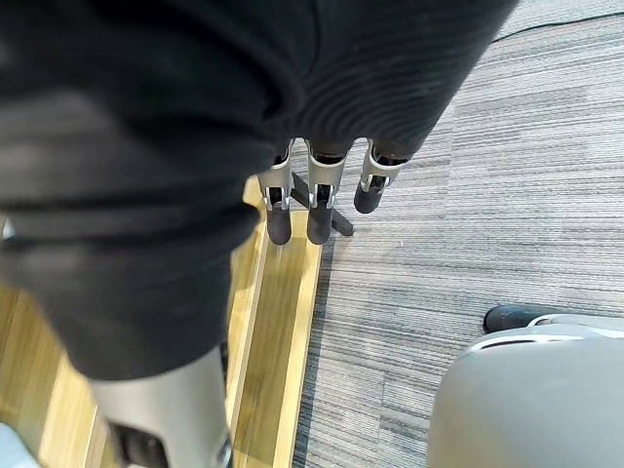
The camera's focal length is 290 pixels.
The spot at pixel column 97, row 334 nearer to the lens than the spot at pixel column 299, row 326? yes
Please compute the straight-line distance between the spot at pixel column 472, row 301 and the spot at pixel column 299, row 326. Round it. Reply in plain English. About 0.29m.
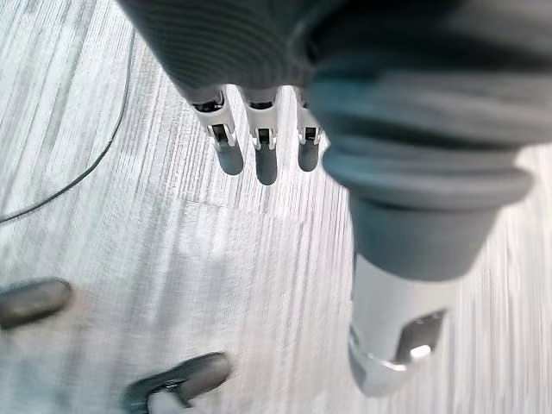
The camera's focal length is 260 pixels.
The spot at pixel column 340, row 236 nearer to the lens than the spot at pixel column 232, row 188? no
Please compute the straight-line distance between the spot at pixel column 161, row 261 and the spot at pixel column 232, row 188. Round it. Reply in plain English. About 0.20m.
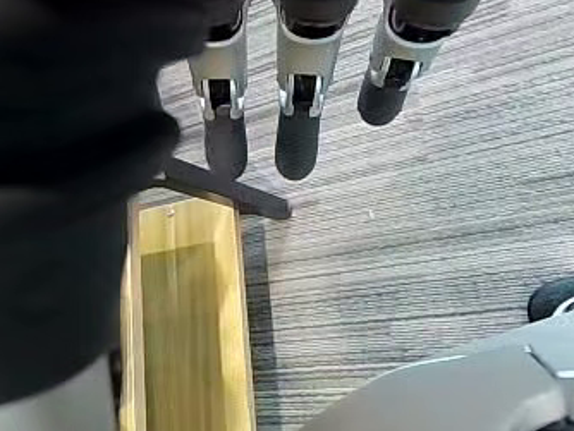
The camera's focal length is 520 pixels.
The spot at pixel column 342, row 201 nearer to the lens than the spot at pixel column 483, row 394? no
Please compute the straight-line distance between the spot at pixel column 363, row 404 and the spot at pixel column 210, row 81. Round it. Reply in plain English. About 0.08m.
